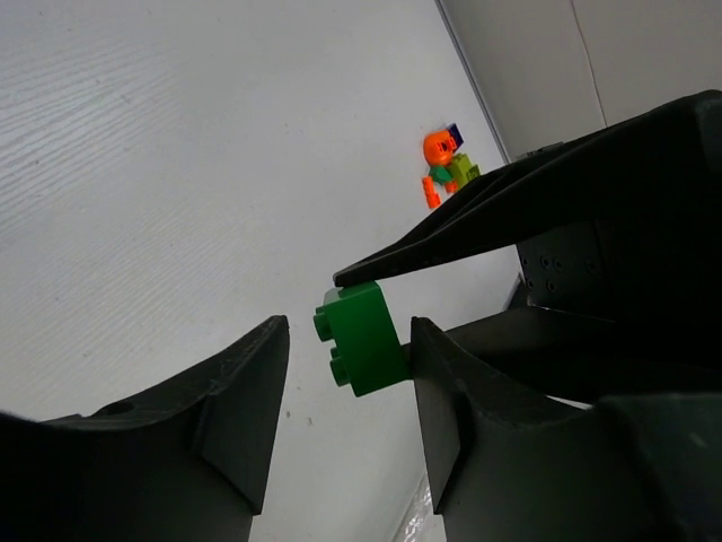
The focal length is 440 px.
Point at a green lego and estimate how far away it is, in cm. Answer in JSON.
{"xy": [367, 356], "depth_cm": 13.8}
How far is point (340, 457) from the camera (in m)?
0.43
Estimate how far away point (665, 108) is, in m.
0.09
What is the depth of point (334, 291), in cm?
15.1
